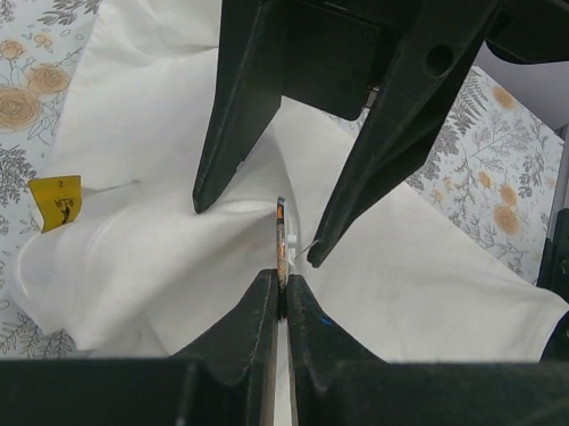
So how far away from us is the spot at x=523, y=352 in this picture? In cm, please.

46.0 cm

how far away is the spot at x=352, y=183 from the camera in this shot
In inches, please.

6.0 in

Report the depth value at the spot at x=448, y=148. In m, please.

0.553 m

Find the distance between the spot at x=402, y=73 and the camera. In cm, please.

14.3 cm

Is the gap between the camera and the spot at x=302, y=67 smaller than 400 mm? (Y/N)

Y

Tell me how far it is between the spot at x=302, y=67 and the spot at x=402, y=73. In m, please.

0.065 m

